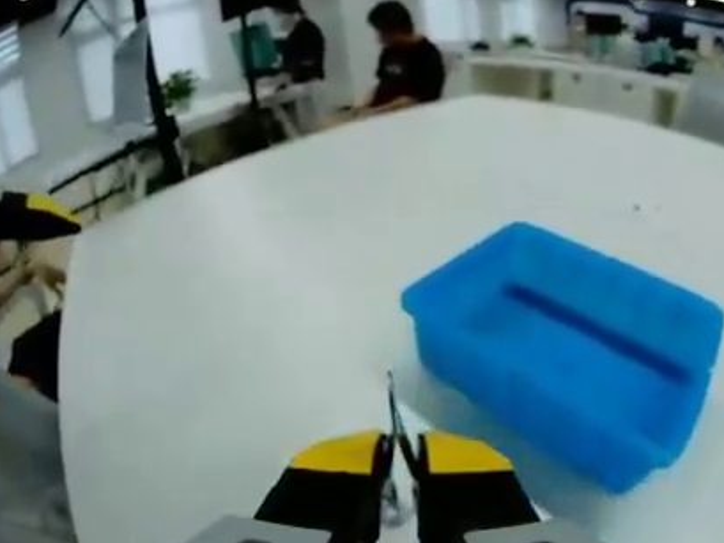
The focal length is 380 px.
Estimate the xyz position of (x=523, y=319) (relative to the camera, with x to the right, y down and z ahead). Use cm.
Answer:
(11.4, 3.6, 25.0)

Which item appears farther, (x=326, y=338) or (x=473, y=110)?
(x=473, y=110)

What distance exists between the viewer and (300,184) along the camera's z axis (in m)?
0.548

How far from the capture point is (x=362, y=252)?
0.362 meters

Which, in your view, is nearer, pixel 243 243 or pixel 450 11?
pixel 243 243

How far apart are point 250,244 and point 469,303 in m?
0.260

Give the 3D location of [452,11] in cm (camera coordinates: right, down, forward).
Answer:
(116.6, -356.0, 412.5)

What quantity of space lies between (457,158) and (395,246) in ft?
0.895

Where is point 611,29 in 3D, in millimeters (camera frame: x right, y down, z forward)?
(2925, -2878, 3022)

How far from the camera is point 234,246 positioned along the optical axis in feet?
1.356

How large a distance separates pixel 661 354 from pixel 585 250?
0.091 metres

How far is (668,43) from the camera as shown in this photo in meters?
2.720

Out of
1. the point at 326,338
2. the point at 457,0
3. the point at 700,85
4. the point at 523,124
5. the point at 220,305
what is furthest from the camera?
the point at 457,0

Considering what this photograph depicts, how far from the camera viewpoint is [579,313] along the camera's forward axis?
0.232 m

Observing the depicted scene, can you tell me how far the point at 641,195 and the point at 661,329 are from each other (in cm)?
29.7

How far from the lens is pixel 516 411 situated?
0.173m

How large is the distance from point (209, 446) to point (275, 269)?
193 mm

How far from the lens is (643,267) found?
26.9 cm

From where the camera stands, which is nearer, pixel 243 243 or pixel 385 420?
pixel 385 420

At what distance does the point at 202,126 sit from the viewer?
6.054 feet

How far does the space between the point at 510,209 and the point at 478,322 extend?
19.2 centimetres

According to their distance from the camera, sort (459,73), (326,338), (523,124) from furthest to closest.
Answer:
(459,73) > (523,124) > (326,338)

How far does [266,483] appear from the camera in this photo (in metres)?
0.179
